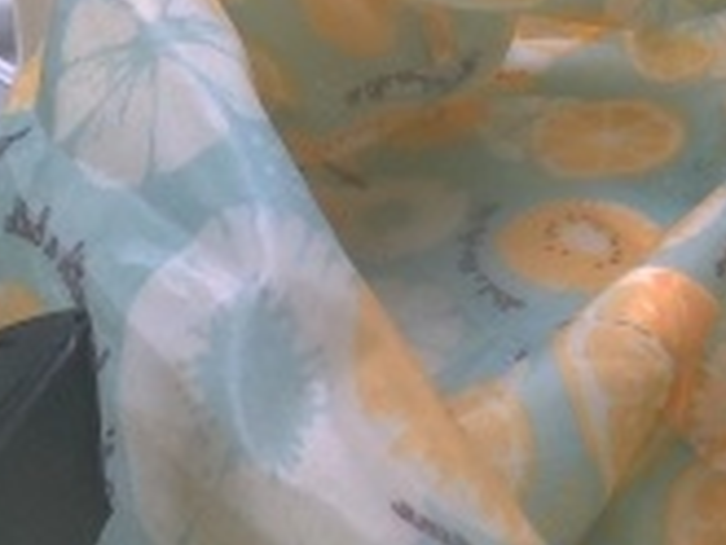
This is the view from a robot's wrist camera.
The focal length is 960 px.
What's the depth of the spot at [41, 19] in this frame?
35.0 cm
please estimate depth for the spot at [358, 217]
27.2 cm
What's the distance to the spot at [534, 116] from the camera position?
27.4 cm
